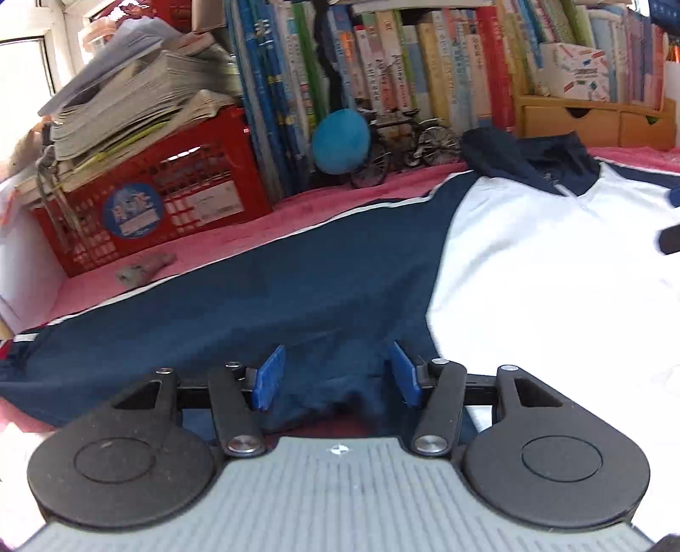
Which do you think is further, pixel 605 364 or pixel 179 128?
pixel 179 128

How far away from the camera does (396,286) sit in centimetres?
17.9

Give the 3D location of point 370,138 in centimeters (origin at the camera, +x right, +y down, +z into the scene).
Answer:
(3.7, -16.5, 35.9)

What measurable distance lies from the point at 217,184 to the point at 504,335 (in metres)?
0.333

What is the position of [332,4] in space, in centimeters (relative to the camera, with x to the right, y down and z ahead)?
(-0.9, -32.1, 27.4)

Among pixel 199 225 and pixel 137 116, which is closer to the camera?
pixel 137 116

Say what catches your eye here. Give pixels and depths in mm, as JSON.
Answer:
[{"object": "navy sleeve", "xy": [238, 306], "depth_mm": 198}]

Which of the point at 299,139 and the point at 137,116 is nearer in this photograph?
the point at 137,116

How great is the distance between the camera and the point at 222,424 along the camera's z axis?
0.216ft

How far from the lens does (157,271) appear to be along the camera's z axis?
0.305 meters

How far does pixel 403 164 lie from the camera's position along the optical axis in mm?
379

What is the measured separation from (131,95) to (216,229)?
0.188 m

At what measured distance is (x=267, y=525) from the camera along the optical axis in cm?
3.8

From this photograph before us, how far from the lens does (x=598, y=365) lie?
4.15 inches

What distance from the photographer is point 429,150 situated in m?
0.374

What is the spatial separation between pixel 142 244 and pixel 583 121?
2.229ft

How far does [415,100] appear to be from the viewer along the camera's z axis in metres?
0.370

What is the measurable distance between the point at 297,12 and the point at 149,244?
34.4 centimetres
